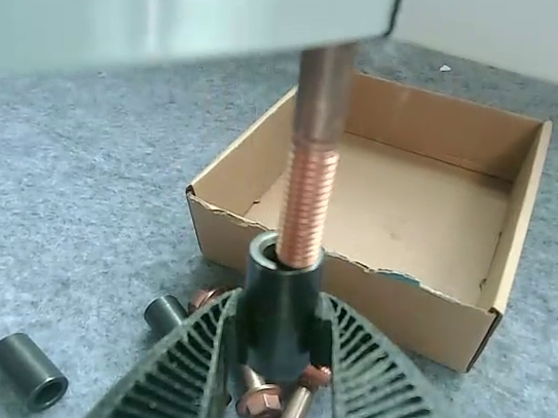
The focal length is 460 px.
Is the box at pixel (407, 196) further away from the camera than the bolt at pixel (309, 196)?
Yep.

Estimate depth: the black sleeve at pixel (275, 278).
4.1 inches.

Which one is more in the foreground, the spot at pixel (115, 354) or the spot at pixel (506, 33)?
The spot at pixel (115, 354).

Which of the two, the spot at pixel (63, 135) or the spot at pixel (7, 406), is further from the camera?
The spot at pixel (63, 135).

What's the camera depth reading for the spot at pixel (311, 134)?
3.5 inches.

